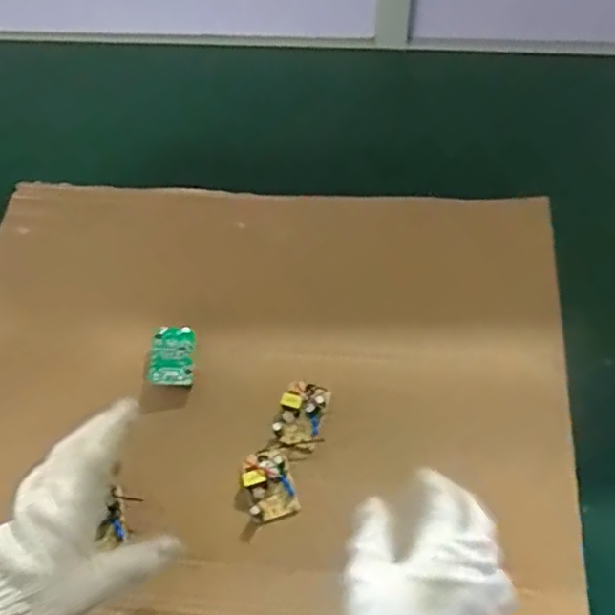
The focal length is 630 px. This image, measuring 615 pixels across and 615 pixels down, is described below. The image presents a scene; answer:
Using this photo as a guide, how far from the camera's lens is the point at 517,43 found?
83.0 centimetres

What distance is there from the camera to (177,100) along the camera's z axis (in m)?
1.196

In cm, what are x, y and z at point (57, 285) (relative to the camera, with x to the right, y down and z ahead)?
(-24.1, -2.2, 61.5)

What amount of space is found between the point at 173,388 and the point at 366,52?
0.547 meters

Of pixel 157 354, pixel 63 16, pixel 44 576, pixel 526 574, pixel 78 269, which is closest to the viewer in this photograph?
pixel 44 576

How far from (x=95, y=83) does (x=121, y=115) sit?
0.082m

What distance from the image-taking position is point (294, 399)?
493 mm

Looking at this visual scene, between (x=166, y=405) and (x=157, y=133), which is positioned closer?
(x=166, y=405)

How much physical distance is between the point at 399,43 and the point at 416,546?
27.76 inches

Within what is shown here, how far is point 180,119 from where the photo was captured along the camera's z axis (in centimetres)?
123.1

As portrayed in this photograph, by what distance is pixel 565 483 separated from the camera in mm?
450

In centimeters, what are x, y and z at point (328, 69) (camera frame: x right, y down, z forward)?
(2.6, -30.8, 82.2)

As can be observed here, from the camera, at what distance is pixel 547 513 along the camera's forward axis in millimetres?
446

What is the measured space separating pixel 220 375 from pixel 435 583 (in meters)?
0.274

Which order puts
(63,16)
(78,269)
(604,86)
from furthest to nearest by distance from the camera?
1. (63,16)
2. (604,86)
3. (78,269)

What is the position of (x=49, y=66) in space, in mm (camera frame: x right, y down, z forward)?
(-442, -412, 1092)

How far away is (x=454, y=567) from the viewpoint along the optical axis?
1.103ft

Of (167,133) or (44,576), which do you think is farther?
(167,133)

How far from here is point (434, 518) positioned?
354mm

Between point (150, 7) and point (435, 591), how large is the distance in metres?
1.184

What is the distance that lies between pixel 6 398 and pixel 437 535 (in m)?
0.455

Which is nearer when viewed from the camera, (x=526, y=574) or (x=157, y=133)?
(x=526, y=574)

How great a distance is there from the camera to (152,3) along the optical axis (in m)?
1.190
